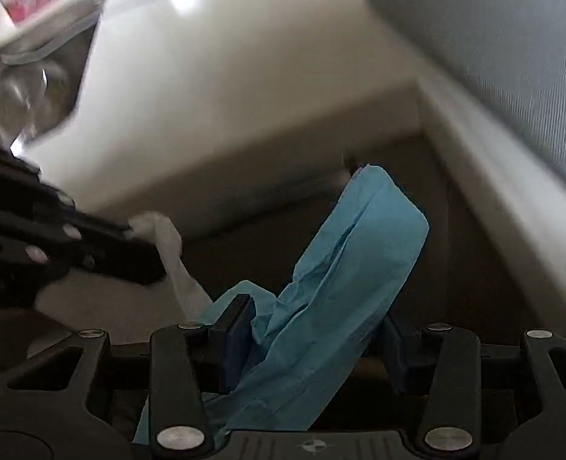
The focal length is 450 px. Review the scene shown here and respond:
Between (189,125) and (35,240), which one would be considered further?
(189,125)

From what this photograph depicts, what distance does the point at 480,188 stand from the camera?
0.603ft

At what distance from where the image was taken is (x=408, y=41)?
0.241m

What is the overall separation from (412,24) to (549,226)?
0.149 m

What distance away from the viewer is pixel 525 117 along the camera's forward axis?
17.8 cm

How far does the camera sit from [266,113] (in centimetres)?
23.9

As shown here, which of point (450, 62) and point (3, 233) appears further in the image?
point (450, 62)

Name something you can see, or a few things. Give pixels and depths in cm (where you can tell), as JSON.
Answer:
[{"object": "white tissue", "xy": [169, 237]}, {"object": "crumpled blue glove", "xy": [351, 268], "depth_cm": 12.6}, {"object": "sink", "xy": [17, 98], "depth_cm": 39.8}]

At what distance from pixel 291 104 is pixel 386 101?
0.167 ft

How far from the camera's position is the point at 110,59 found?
349 millimetres

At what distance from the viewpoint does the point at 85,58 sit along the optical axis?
37.7 centimetres

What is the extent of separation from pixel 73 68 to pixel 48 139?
0.110 metres

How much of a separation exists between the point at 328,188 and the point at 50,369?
0.203m

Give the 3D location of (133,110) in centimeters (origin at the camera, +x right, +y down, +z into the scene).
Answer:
(-10.0, -7.7, 28.4)

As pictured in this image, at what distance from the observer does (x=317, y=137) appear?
0.235m

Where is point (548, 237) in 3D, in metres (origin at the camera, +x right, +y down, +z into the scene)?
(0.099, 0.004, 0.151)

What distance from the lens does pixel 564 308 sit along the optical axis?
13.9cm

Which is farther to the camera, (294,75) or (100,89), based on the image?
(100,89)
